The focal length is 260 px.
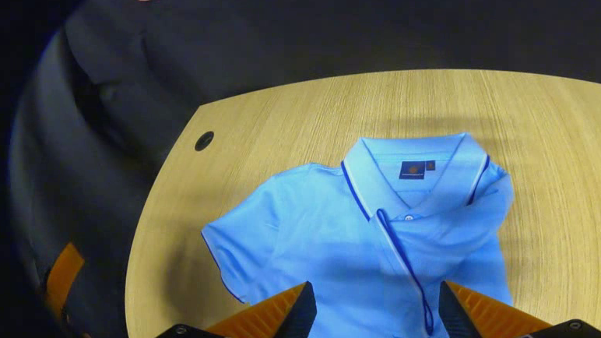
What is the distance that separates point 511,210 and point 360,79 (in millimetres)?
360

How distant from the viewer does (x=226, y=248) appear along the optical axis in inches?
12.49

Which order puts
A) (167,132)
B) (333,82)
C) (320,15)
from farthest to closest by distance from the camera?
(167,132) → (333,82) → (320,15)

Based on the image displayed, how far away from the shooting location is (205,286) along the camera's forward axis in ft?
1.010

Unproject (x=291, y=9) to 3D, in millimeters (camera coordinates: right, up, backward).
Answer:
(-40, 305, -346)

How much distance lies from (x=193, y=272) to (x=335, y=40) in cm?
48.0

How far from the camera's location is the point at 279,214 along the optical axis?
314 millimetres

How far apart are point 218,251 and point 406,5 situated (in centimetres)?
47.4

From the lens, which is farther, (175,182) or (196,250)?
(175,182)

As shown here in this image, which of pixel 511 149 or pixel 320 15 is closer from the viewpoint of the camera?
pixel 511 149

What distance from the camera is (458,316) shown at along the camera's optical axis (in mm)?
81

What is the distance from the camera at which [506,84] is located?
28.2cm

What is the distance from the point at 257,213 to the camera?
0.330 m

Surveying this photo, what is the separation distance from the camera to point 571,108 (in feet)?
0.648

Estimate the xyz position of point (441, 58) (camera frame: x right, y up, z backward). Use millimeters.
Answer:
(224, 222, -336)

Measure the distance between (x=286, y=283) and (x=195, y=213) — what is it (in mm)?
232

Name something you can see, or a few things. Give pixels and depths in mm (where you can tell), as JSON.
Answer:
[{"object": "shirt", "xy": [356, 269], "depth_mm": 229}, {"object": "spread sleeve", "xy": [239, 254], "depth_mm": 305}, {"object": "table", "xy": [589, 223]}]

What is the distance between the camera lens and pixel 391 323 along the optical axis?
0.570 feet
